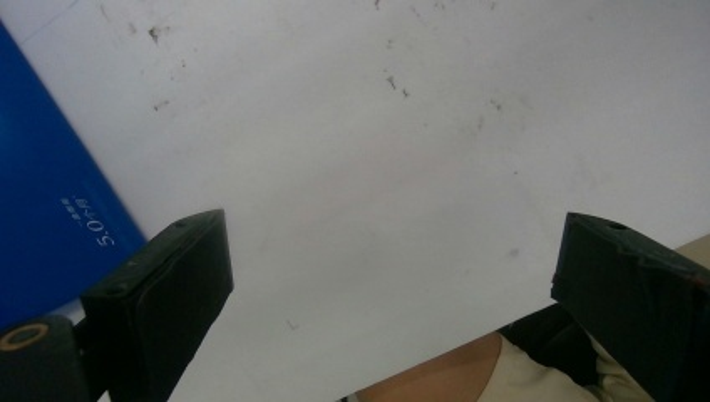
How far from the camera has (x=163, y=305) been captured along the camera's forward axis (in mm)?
66

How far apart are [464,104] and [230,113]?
0.454ft

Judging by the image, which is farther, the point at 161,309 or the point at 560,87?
the point at 560,87

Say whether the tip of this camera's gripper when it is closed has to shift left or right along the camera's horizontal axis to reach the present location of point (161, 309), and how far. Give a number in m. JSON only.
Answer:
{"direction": "left", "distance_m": 0.045}

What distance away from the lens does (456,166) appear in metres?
0.212

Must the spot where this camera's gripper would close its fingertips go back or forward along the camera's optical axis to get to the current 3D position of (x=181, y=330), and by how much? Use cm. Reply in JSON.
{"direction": "back", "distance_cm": 4.1}

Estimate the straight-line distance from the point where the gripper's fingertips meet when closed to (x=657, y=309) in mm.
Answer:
67

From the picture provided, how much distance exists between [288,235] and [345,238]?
36 millimetres

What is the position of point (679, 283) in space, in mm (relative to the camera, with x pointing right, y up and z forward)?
(55, -14, 61)

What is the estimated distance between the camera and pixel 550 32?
7.71 inches

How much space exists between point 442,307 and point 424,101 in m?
0.126

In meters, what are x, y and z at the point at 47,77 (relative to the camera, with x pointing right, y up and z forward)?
(-0.193, 0.078, 0.227)

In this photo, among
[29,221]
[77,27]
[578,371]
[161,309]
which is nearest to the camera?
[161,309]

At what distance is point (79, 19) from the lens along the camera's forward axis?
0.219m

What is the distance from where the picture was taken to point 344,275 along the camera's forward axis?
0.754 ft

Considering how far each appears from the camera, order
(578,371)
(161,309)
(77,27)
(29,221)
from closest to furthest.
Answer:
(161,309) → (29,221) → (77,27) → (578,371)

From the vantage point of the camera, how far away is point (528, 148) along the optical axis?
20.7 cm

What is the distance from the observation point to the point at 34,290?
7.99 inches

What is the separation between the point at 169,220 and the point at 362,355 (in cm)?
15.4

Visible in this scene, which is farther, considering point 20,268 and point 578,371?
point 578,371

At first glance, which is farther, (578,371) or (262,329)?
(578,371)

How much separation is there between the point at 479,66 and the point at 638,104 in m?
0.089

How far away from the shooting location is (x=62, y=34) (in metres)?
0.221

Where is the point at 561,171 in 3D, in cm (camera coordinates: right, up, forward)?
(11.8, 1.7, 20.7)

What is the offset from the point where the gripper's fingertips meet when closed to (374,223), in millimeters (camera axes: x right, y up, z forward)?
(2, -6, 109)

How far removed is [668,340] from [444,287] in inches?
6.44

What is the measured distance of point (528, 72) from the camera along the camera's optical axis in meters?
0.200
